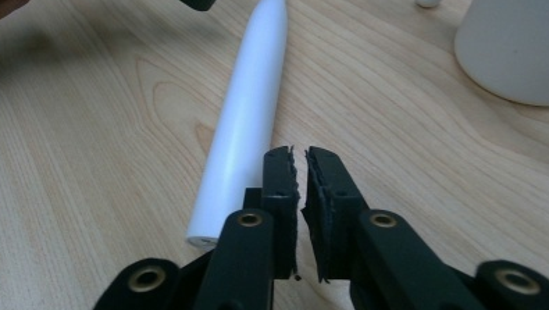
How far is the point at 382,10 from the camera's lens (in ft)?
0.628

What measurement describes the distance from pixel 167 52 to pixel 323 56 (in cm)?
9.6

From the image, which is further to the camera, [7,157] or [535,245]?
[7,157]

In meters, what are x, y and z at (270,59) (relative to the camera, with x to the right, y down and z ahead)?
(-0.002, -0.047, 0.149)

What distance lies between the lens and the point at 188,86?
17.0 centimetres

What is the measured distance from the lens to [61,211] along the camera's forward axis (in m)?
0.136

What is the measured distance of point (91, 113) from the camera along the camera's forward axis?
166mm

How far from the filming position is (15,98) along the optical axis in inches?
6.97

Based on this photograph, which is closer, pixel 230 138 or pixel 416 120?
pixel 230 138

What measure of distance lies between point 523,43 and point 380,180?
8.2 cm

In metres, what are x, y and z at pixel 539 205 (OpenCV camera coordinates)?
(0.106, 0.020, 0.120)

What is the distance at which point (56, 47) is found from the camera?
0.198m

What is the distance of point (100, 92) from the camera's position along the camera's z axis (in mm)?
174

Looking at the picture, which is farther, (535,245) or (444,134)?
(444,134)

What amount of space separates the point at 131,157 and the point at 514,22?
18.0cm

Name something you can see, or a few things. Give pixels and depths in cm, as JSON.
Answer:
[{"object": "cup", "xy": [519, 42], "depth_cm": 12.6}, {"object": "toothbrush handle", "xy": [248, 125], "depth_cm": 12.7}]

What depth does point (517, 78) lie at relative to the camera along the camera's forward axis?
13.6 cm

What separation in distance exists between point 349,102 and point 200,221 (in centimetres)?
9.5
